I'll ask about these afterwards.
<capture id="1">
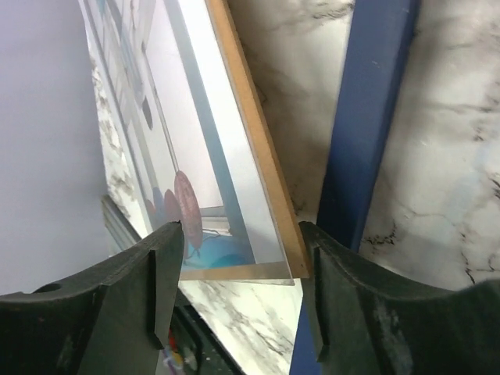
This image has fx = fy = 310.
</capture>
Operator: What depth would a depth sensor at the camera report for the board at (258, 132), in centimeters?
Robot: about 12.6 cm
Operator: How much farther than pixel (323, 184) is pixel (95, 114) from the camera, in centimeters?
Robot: about 40.5 cm
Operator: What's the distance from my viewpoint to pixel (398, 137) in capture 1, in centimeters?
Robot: about 12.4 cm
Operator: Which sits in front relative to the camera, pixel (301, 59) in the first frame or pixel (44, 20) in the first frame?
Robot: pixel (301, 59) in the first frame
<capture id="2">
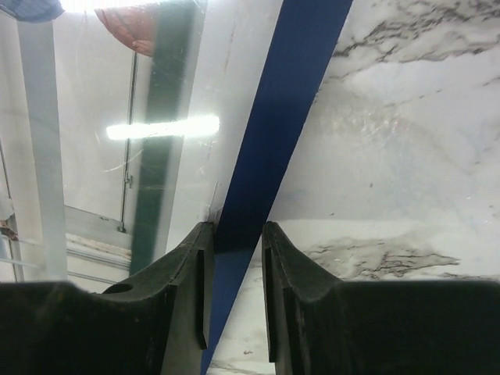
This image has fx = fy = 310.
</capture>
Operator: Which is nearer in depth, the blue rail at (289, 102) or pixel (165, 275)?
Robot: pixel (165, 275)
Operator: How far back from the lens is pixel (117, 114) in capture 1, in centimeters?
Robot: about 39.7 cm
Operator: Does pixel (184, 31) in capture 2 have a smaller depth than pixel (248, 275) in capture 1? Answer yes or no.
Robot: yes
